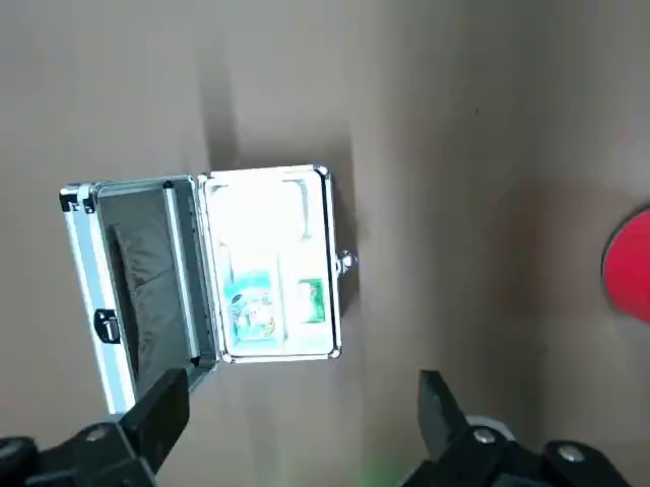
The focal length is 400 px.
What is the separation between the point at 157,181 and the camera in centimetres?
44.7

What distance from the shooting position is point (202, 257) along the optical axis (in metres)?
0.50

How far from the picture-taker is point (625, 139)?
55.8 centimetres

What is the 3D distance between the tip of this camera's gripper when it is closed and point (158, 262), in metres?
0.34

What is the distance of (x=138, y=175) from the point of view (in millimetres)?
592

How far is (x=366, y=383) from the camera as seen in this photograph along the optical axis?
0.65 metres

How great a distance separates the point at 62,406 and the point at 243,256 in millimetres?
469

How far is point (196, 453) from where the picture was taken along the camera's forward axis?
2.282ft

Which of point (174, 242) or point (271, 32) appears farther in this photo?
point (271, 32)

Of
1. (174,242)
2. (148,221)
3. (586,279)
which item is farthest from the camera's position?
(586,279)

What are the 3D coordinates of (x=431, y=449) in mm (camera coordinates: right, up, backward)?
(32, -61, -119)

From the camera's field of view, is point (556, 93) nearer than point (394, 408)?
Yes

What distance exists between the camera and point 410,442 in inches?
26.65

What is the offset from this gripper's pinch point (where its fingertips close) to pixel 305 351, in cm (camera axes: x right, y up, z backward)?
(-2.0, -8.4, -36.2)

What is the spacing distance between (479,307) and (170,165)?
0.52 meters

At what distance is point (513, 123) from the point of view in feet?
1.83

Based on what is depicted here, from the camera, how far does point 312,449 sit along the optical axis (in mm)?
686

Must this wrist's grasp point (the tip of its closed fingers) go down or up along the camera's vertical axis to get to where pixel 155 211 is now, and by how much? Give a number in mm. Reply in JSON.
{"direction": "up", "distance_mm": 94}

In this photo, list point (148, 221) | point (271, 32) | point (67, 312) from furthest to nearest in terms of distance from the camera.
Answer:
point (67, 312)
point (271, 32)
point (148, 221)

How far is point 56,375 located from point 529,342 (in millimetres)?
794

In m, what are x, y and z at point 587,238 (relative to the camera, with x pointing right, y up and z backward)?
(0.394, 0.015, -0.590)

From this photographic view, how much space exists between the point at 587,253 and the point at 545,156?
163mm

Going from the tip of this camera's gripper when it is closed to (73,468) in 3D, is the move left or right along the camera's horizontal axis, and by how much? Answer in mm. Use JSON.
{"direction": "left", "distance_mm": 47}

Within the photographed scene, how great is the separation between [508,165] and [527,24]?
18.8cm

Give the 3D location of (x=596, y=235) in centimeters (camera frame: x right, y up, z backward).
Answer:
(40.7, 2.0, -58.8)

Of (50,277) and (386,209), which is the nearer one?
(386,209)

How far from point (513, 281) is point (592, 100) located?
279mm
